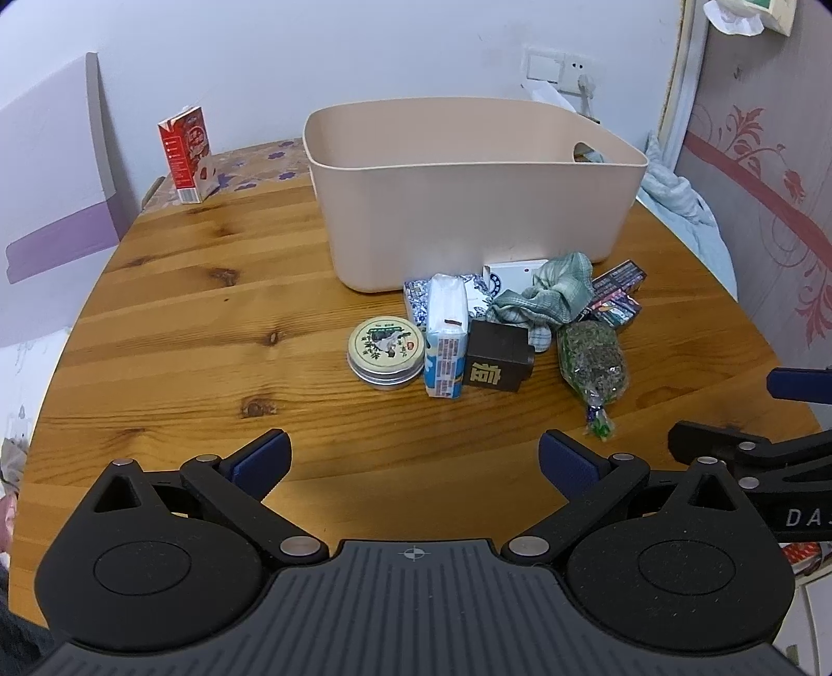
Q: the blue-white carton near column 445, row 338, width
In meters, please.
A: 0.022m
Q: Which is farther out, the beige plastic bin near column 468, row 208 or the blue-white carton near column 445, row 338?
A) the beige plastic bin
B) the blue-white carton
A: A
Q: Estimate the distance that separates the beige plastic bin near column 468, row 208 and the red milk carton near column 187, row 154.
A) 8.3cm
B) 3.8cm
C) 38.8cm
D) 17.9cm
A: C
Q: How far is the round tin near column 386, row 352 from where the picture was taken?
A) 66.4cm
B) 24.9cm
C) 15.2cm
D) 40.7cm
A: B
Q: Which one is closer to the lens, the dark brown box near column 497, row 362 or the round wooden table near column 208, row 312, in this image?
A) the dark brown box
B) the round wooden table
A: A
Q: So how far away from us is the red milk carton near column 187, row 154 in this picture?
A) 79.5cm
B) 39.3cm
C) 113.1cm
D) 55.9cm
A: B
